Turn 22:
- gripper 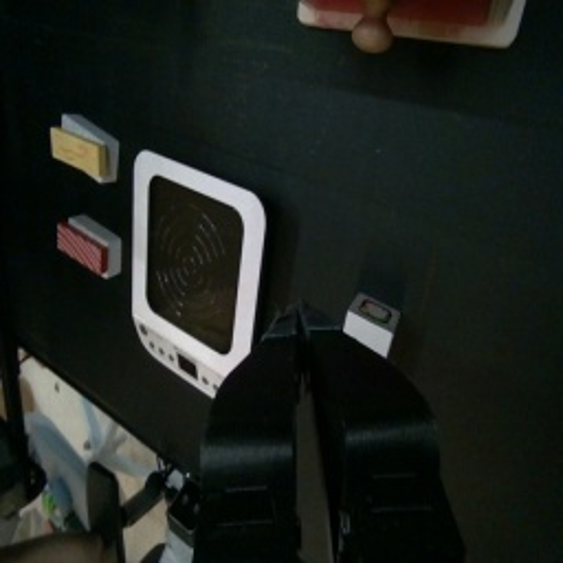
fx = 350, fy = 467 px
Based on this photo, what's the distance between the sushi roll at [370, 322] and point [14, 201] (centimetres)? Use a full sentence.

The direct distance between the sushi roll at [370, 322] and point [14, 201] works out to 53.8 cm.

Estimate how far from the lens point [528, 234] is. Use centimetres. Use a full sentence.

Relative to the camera, point [528, 234] sits at a depth of 22.9 cm.

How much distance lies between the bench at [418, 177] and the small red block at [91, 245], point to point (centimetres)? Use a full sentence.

From the bench at [418, 177] to the small red block at [91, 245] it is 34.3 cm.

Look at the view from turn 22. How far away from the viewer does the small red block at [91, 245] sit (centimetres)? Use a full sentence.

The depth at the small red block at [91, 245] is 38.6 cm.

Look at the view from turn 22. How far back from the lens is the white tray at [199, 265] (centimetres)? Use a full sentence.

Looking through the camera, the white tray at [199, 265] is about 32.7 cm away.

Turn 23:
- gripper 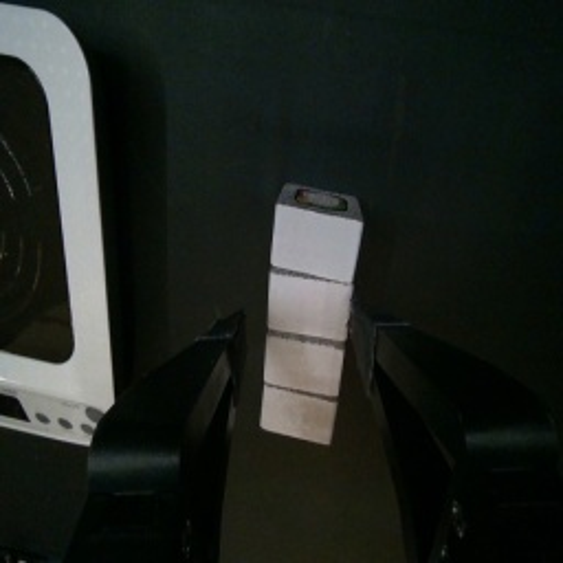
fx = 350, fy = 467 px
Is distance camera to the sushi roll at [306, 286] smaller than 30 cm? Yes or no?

yes

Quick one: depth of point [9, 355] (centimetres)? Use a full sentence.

The estimated depth of point [9, 355] from the camera is 18.6 cm.

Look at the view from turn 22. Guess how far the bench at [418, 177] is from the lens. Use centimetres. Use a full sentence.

The estimated depth of the bench at [418, 177] from the camera is 25.4 cm.

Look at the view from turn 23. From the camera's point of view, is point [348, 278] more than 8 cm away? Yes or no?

yes

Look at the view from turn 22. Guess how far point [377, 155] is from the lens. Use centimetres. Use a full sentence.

From the lens, point [377, 155] is about 26.4 cm away.

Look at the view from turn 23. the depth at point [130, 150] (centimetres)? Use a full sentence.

The distance from the camera to point [130, 150] is 17.8 cm.

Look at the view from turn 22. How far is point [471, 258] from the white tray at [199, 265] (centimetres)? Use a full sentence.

A straight line from point [471, 258] to the white tray at [199, 265] would be 23.0 cm long.

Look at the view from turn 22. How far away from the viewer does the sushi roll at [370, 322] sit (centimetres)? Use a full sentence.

The picture puts the sushi roll at [370, 322] at a depth of 25.7 cm.

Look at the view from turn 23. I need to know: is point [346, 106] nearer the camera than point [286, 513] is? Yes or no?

yes

